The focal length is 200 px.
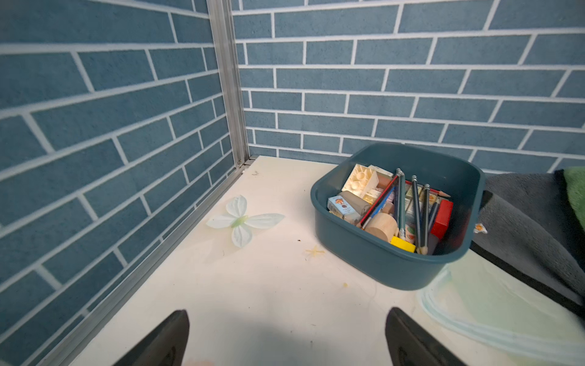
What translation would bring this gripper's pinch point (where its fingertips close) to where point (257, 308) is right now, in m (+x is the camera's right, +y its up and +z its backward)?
(-0.031, -0.060, -0.114)

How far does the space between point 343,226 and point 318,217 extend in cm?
3.7

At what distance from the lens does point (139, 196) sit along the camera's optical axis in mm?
299

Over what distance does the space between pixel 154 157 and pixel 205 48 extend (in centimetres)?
21.4

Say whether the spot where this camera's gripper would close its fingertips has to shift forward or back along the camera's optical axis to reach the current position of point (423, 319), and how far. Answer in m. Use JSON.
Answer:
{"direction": "back", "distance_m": 0.021}

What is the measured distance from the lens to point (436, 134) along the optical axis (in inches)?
14.99

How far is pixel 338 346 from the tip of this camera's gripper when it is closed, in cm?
12.4

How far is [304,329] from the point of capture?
193mm

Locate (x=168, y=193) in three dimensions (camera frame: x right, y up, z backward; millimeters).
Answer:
(-201, -2, -347)

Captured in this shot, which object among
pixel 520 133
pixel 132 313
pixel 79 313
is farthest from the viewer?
pixel 520 133

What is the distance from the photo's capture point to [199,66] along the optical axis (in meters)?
0.372

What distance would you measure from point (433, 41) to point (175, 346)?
1.472ft

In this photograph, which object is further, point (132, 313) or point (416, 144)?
point (416, 144)

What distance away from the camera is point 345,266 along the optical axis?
24.4 cm

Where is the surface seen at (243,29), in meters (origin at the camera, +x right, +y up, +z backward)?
(-0.082, 0.291, -0.388)

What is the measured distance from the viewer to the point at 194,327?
0.645ft

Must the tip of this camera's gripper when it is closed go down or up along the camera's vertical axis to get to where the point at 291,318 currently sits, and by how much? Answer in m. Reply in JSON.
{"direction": "down", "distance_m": 0.065}

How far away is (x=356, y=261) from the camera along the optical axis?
230 mm

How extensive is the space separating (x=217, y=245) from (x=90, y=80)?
226 millimetres

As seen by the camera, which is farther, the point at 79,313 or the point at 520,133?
the point at 520,133

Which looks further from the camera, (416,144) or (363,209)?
(416,144)

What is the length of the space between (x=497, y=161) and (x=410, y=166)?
0.167m

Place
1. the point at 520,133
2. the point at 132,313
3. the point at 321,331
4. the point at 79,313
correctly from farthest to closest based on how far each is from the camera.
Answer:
the point at 520,133 → the point at 79,313 → the point at 132,313 → the point at 321,331

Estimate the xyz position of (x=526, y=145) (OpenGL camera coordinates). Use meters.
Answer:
(0.417, 0.078, -0.355)

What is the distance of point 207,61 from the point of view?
0.386m

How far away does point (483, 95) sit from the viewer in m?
0.333

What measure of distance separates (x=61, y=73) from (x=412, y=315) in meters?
0.334
